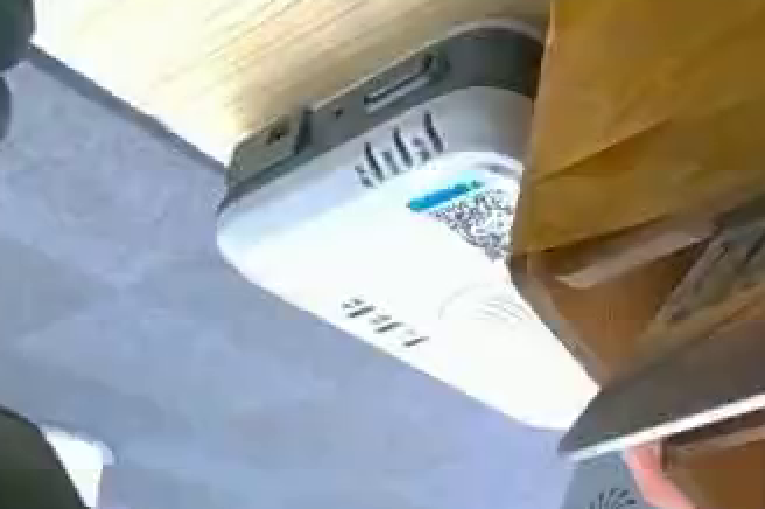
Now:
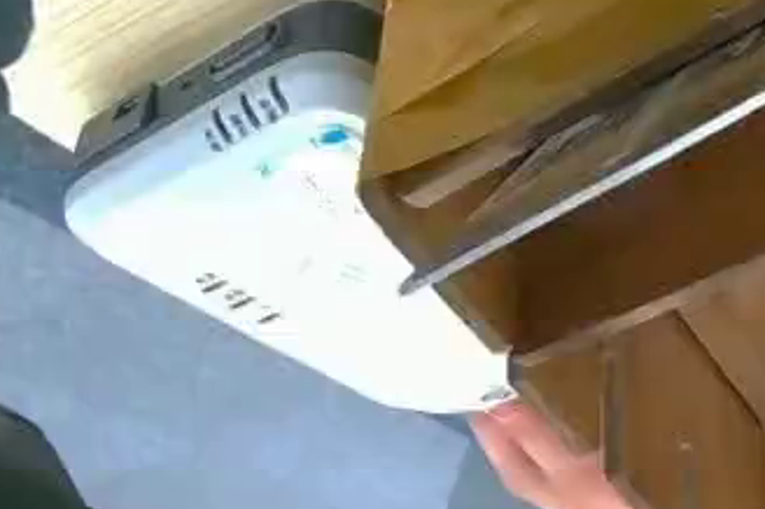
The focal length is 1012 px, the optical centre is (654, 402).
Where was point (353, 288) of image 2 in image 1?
[502, 320]
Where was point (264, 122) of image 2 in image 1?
[417, 161]
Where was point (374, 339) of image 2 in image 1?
[516, 367]
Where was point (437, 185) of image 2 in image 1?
[599, 267]
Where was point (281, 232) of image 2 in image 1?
[430, 264]
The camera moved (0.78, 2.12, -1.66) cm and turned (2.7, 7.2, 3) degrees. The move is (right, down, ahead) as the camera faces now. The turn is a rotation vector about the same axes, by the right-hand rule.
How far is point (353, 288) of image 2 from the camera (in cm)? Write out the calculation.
In image 1: (502, 320)
Lens distortion: small
With the camera's turn undone = (502, 320) rotated by (-2.7, -7.2, -3) degrees = (366, 378)
Shift in y = 378 - 288 = 90 px
Pixels from centre = 378 - 402 = -24 px
Depth = (focal length · move down - pixels from centre · move ahead) / shift = (1012 · 2.12 - (-24) · (-1.66)) / 90 = (2145.44 - 39.84) / 90 = 2105.6 / 90 = 23.4 cm
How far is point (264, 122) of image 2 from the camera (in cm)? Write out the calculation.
In image 1: (417, 161)
Lens distortion: small
With the camera's turn undone = (417, 161) rotated by (-2.7, -7.2, -3) degrees = (270, 219)
Shift in y = 219 - 122 = 97 px
Pixels from centre = 219 - 402 = -183 px
Depth = (focal length · move down - pixels from centre · move ahead) / shift = (1012 · 2.12 - (-183) · (-1.66)) / 97 = (2145.44 - 303.78) / 97 = 1841.66 / 97 = 19.0 cm
